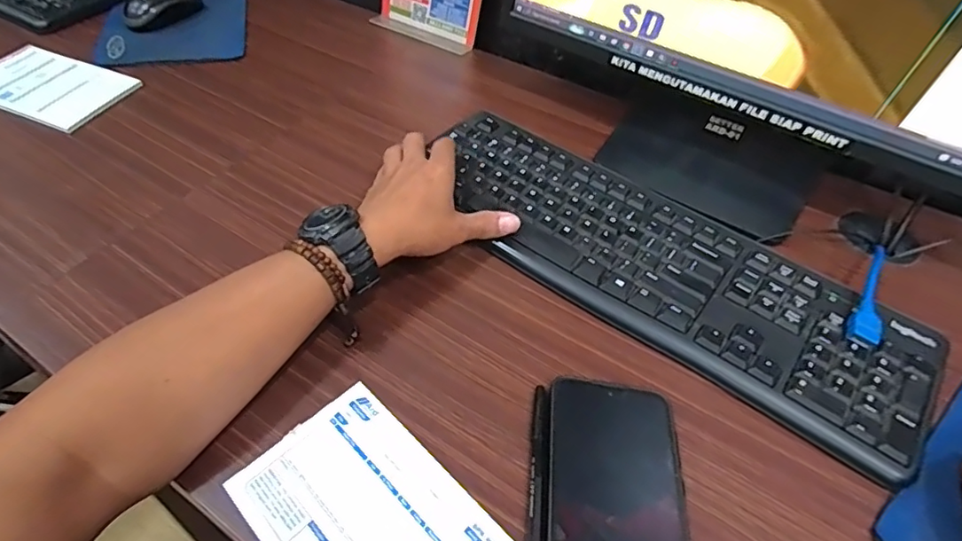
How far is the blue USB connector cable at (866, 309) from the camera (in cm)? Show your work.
Edges: (879, 245), (863, 344)
Real size ≈ 7.7 cm
Size in pixels = √((879 - 863)² + (344 - 245)²) = 100 px
Focal length ≈ 540 px
Depth = focal length · real size / size in pixels = 540 · 7.7 / 100 = 41.6 cm
